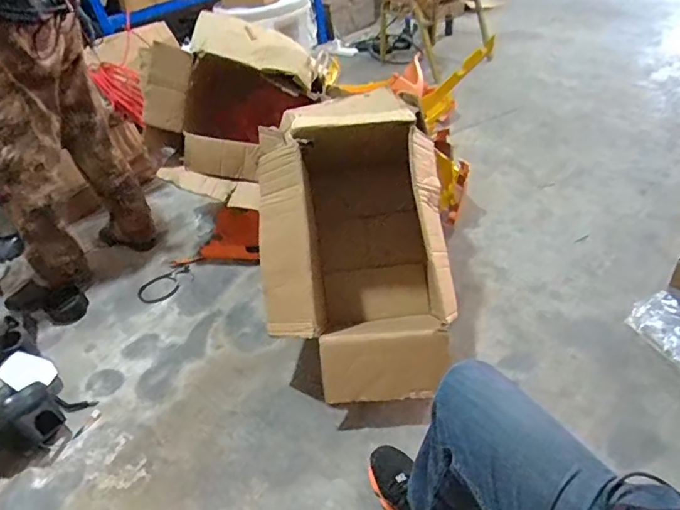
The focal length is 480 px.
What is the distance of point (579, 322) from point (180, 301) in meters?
1.172

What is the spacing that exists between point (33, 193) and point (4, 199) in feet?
0.276

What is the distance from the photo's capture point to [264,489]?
1.055 m

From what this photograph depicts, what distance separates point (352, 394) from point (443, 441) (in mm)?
508

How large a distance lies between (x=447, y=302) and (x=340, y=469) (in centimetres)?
45.3

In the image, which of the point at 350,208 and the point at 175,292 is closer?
the point at 350,208

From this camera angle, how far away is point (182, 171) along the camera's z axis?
1.451 meters

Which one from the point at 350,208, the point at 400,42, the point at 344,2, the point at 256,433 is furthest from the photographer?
the point at 344,2

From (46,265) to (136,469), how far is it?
77.9 cm

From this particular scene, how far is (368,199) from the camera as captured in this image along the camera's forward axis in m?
1.262

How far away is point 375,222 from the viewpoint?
1321 mm

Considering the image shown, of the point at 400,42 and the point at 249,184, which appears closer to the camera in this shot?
the point at 249,184

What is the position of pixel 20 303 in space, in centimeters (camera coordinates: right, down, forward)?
(-104.8, 15.7, 158.5)

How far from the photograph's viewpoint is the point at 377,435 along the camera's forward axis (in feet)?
3.680

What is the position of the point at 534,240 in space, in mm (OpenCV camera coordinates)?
(586, -45, 1459)

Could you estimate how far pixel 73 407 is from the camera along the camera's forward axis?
4.165 feet

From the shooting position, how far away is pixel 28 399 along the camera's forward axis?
1.137 metres

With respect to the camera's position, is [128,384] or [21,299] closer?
[128,384]

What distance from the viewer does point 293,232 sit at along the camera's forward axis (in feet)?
3.618

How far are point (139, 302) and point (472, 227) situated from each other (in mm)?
1103

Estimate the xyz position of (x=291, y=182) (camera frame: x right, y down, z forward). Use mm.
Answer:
(-111, -166, 1107)

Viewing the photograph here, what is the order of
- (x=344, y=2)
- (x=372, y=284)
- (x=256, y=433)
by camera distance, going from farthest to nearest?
(x=344, y=2), (x=372, y=284), (x=256, y=433)

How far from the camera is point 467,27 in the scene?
2.397 metres
